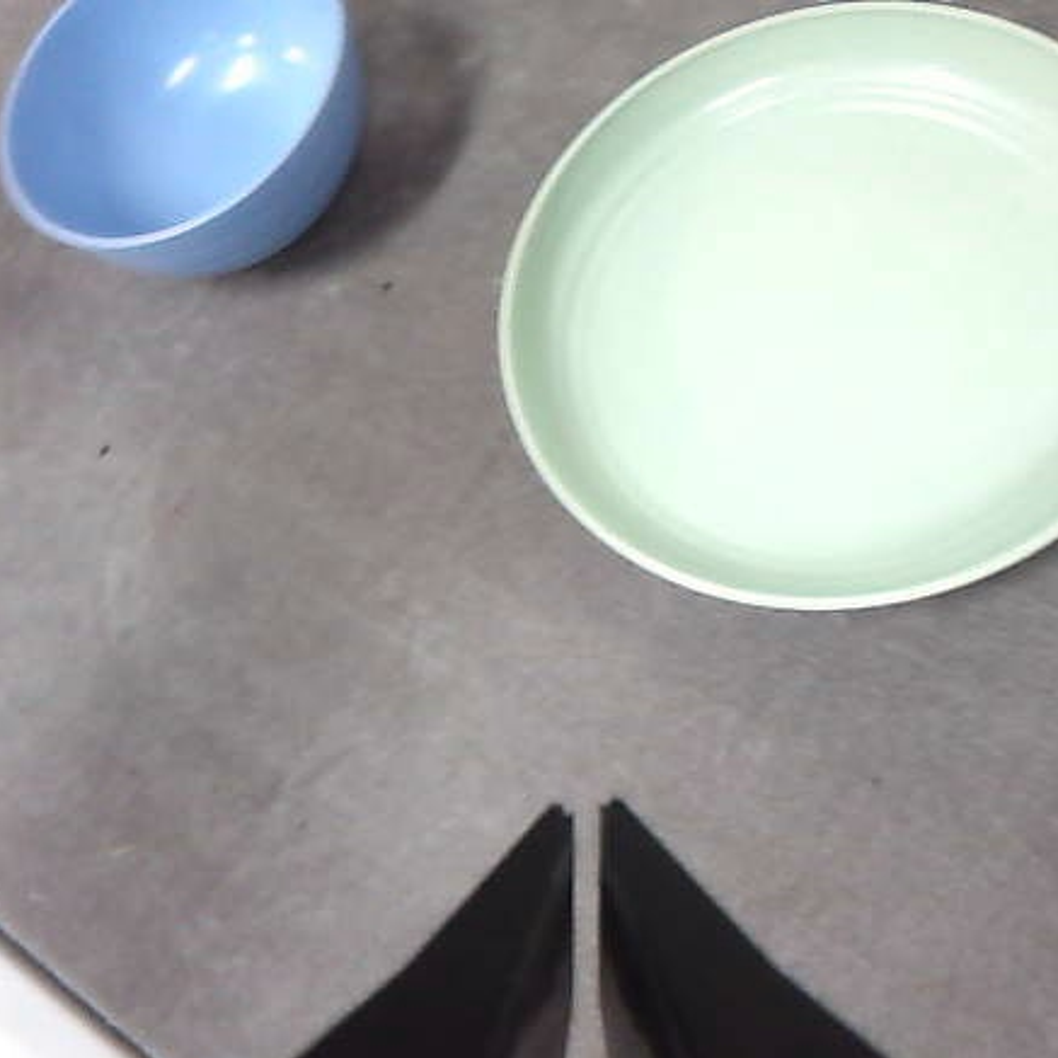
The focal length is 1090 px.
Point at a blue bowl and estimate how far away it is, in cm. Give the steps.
Location: (177, 139)
Edge pixels: (1, 138), (357, 138)
Size in the image = 357 - 1 = 356 px
Physical size ~ 12.9 cm
Distance = focal length * physical size / size in the image = 1090 * 12.9 / 356 = 39.5 cm
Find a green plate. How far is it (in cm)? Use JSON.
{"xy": [855, 296], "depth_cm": 34.2}
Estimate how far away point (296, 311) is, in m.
0.404
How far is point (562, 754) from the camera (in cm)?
32.5
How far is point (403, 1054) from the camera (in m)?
0.074
